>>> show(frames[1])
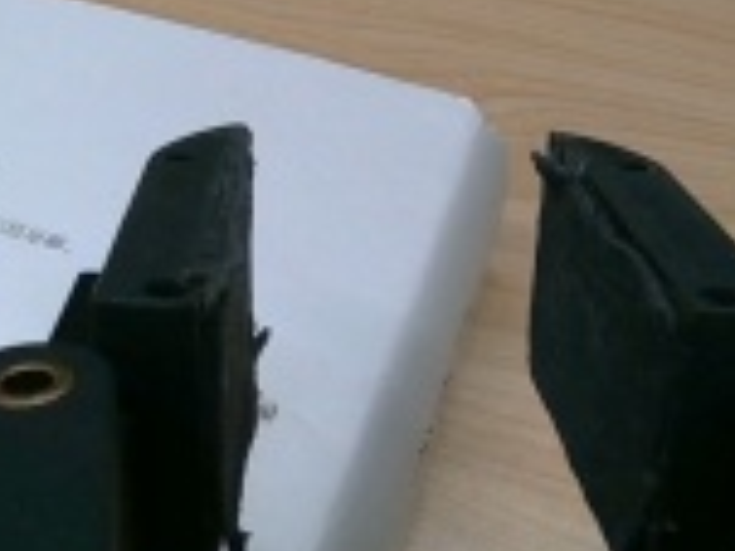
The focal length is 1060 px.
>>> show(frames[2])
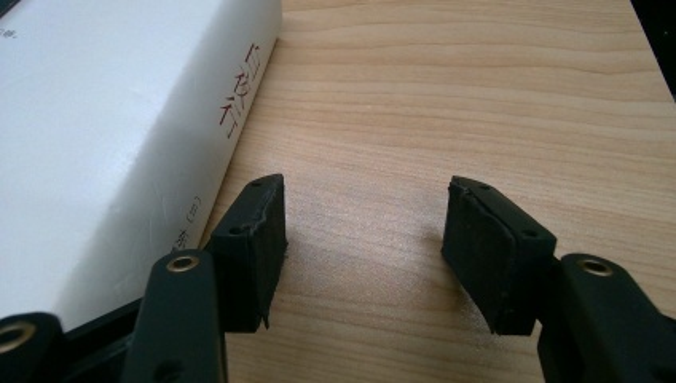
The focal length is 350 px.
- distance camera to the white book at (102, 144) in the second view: 0.081 m
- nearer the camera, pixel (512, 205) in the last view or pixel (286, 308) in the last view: Pixel (512, 205) in the last view
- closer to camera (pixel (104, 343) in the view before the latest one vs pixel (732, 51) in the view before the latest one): Pixel (104, 343) in the view before the latest one
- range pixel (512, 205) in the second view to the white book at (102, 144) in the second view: 0.095 m
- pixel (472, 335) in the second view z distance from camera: 0.096 m
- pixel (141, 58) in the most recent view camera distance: 0.095 m
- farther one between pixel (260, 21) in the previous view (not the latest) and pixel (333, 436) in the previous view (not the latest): Pixel (260, 21) in the previous view (not the latest)
